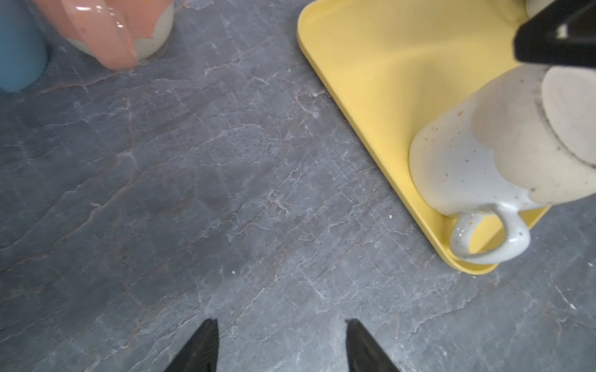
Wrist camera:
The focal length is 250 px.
Determine the distance from the surface at (270, 112) to the surface at (535, 348). Measure in cm. Number only.
29.6

Estimate the true distance between the surface at (382, 300) and the tray at (371, 62). Measure in cm. Number only.
20.4

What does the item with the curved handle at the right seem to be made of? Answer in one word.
Ceramic

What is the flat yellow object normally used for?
It looks like a tray, which is normally used for holding or carrying things such as cups and dishes.

Depth check: which is nearer the camera, the surface at (573, 141) or the tray at (371, 62)?
surface at (573, 141)

Is the camera more than 9 cm away from the surface at (34, 189)? Return a boolean.
true

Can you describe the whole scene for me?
A camera looks down on a dark grey, stone-like surface with pale veins. At the right, a white mug lies tipped over on a yellow tray, while a pink and white cup-like item and part of a blue object sit at the top left. Dark gripper fingertips poke in at the bottom edge, and another dark shape shows at the top right.

